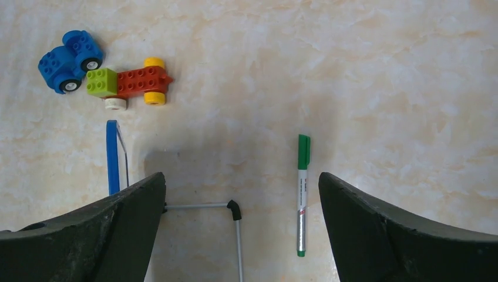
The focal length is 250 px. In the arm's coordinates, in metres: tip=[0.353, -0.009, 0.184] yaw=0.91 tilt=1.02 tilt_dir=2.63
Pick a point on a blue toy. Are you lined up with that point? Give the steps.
Blue toy: pixel (75, 58)
Where the gripper would land if it went straight down: (277, 177)
Offset right in the image: about -0.291 m
Offset up in the image: about 0.172 m
Image right, in the arm's axes = (cos(yaw), sin(yaw)) = (cos(0.91), sin(0.91)) = (0.614, 0.790)
Image up, in the arm's axes = (-sin(yaw), cos(yaw)) = (-0.790, 0.614)
Move = offset right * image right + offset up * image up = -0.291 * (0.614, 0.790) + 0.172 * (-0.790, 0.614) = (-0.315, -0.124) m
Target = tip + move = (0.353, -0.009) + (-0.315, -0.124) = (0.038, -0.133) m
Distance to move = sqrt((-0.315)^2 + (-0.124)^2) = 0.339 m
Lined up (within 0.02 m)? 0.339 >= 0.02, so no
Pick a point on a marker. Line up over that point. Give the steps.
Marker: pixel (305, 140)
Where the gripper would land if it went straight down: (277, 177)
Offset right in the image: about 0.034 m
Offset up in the image: about 0.042 m
Image right, in the arm's axes = (cos(yaw), sin(yaw)) = (cos(0.91), sin(0.91)) = (0.614, 0.790)
Image up, in the arm's axes = (-sin(yaw), cos(yaw)) = (-0.790, 0.614)
Move = offset right * image right + offset up * image up = 0.034 * (0.614, 0.790) + 0.042 * (-0.790, 0.614) = (-0.012, 0.053) m
Target = tip + move = (0.353, -0.009) + (-0.012, 0.053) = (0.341, 0.044) m
Distance to move = sqrt((-0.012)^2 + 0.053^2) = 0.054 m
Lined up before the move (within 0.02 m)? 0.054 >= 0.02, so no
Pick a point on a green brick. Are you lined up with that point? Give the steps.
Green brick: pixel (103, 77)
Where the gripper would land if it went straight down: (277, 177)
Offset right in the image: about -0.221 m
Offset up in the image: about 0.127 m
Image right, in the arm's axes = (cos(yaw), sin(yaw)) = (cos(0.91), sin(0.91)) = (0.614, 0.790)
Image up, in the arm's axes = (-sin(yaw), cos(yaw)) = (-0.790, 0.614)
Move = offset right * image right + offset up * image up = -0.221 * (0.614, 0.790) + 0.127 * (-0.790, 0.614) = (-0.236, -0.097) m
Target = tip + move = (0.353, -0.009) + (-0.236, -0.097) = (0.117, -0.106) m
Distance to move = sqrt((-0.236)^2 + (-0.097)^2) = 0.255 m
Lined up (within 0.02 m)? 0.255 >= 0.02, so no
